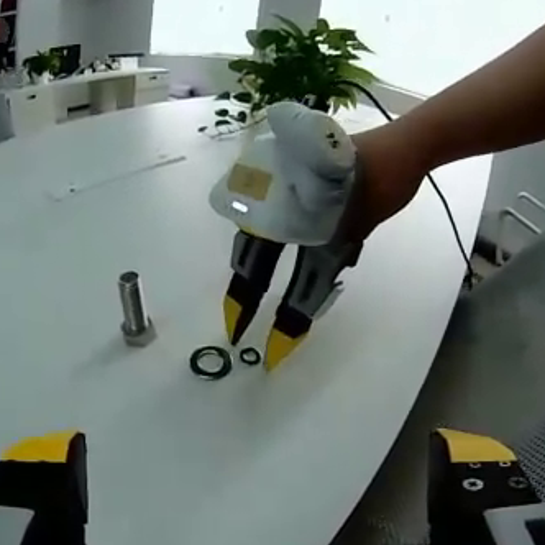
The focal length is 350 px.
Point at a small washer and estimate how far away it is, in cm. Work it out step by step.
Pixel: (201, 353)
Opposite edges: (189, 363), (230, 363)
Apparent span = 230 - 189 = 41 px
Real span ≈ 3.4 cm
Distance from the camera = focal length * real span / apparent span = 350 * 3.4 / 41 = 29.0 cm
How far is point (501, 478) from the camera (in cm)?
6.6
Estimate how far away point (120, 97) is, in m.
2.52
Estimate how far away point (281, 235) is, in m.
0.18
